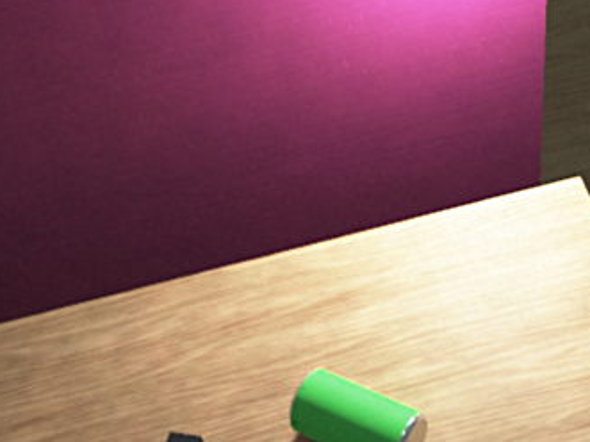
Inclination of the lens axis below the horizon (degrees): 48
